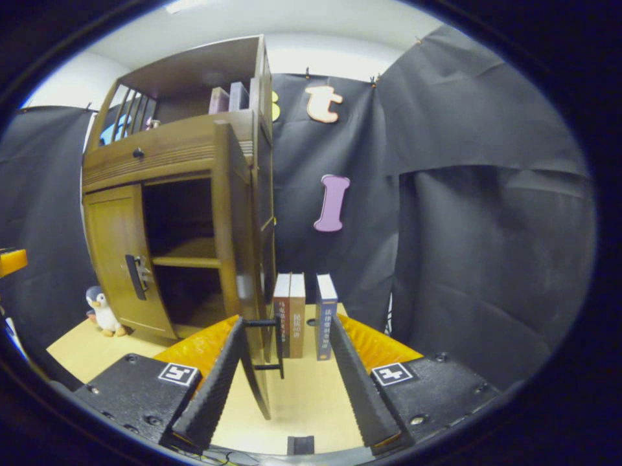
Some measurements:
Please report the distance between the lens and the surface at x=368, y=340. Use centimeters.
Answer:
That's 10.4 centimeters.
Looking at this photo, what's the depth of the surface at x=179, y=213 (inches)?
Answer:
28.7 inches, roughly.
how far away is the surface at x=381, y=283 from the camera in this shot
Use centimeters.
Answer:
Depth: 106.9 centimeters.
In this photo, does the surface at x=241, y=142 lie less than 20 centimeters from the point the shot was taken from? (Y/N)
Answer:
N
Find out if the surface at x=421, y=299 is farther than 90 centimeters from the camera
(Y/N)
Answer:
N
